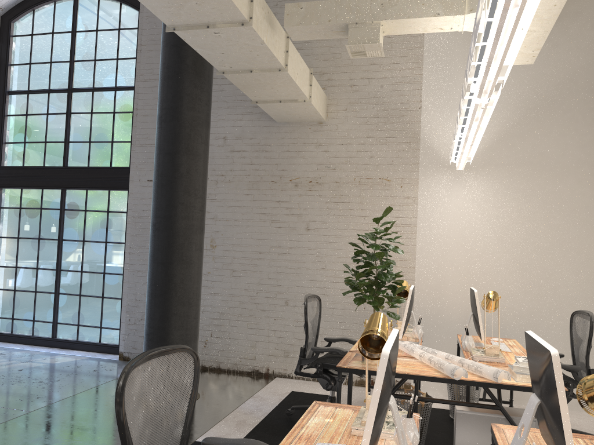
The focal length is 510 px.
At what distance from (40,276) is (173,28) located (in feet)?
16.5

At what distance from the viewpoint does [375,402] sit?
1.51 meters

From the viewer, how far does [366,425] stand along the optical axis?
1.51 metres

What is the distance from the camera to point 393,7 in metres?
3.52

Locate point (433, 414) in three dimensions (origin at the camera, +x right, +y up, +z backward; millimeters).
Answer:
(1289, -1741, -4872)

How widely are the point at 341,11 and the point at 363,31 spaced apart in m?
0.22

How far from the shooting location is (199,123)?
4.98 meters

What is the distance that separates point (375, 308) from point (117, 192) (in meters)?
4.76

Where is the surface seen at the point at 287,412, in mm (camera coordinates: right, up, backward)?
(-85, -1618, -4557)

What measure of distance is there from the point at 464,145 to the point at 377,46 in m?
1.13

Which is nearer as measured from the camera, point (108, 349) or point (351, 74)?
point (351, 74)

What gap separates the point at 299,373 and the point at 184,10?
291 centimetres

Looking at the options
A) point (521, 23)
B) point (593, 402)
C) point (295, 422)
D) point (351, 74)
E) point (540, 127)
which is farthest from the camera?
point (351, 74)

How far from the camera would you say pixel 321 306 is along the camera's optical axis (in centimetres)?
482

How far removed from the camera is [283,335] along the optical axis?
19.7 ft

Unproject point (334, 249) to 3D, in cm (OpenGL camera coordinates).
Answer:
(43, -22, -589)

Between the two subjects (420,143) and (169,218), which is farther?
(420,143)

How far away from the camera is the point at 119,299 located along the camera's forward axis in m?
6.93

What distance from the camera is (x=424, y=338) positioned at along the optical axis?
5596mm

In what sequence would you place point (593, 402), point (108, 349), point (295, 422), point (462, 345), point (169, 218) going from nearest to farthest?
point (593, 402) → point (462, 345) → point (295, 422) → point (169, 218) → point (108, 349)

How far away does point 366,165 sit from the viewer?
5849mm

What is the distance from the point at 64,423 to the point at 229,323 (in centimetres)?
232
